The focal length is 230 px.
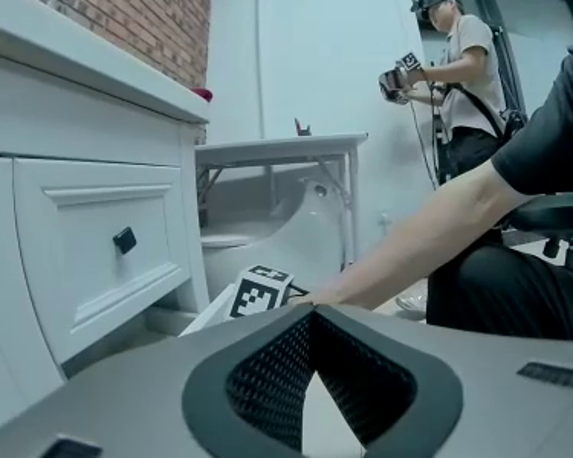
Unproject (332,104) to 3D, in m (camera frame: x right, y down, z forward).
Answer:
(0.242, -0.682, 1.127)

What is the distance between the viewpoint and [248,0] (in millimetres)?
1069

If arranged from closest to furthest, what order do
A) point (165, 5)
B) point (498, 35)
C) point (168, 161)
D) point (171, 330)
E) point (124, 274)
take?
point (124, 274) < point (168, 161) < point (171, 330) < point (165, 5) < point (498, 35)

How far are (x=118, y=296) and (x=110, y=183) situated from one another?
6.07 inches

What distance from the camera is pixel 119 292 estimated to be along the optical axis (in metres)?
0.300

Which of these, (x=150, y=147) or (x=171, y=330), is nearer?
(x=150, y=147)

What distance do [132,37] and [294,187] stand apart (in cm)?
99.2

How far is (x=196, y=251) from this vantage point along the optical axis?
1.537 ft

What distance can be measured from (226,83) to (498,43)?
213.5cm

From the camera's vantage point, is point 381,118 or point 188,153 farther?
point 381,118

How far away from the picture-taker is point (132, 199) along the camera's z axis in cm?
31.4

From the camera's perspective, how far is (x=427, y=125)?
1043 mm

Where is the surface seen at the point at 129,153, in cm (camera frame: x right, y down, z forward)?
(-23.1, -10.0, 29.6)

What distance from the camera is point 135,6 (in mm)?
584

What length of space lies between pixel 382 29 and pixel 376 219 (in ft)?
3.735

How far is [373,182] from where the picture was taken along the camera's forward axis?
3.854ft

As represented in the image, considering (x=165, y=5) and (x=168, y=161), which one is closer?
(x=168, y=161)

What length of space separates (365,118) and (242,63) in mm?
821

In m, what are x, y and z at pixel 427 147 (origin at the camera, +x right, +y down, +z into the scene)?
(0.772, -0.436, 1.070)

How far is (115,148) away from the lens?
0.275 m

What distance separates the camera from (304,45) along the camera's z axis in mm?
1078

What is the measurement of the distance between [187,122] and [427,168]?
3.930ft

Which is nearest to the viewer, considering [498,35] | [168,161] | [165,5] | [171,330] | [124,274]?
[124,274]
